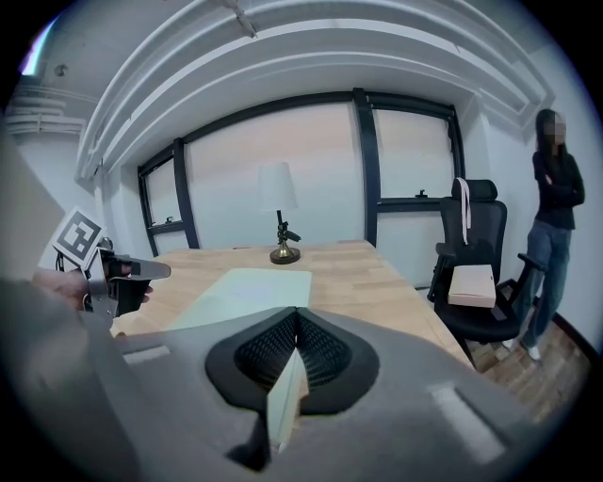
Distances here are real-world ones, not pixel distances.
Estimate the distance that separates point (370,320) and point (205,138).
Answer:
~163.0 centimetres
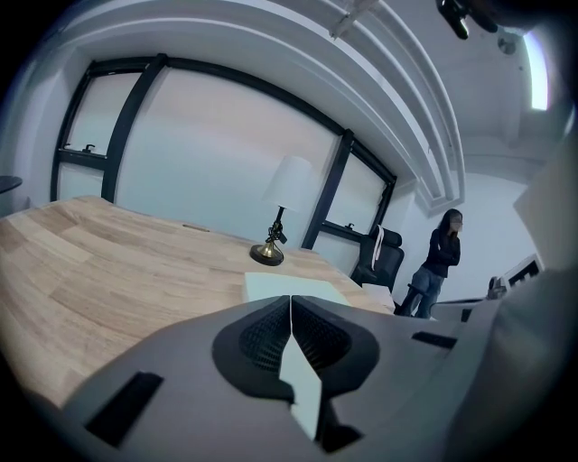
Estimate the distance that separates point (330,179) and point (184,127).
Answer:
~111.1 centimetres
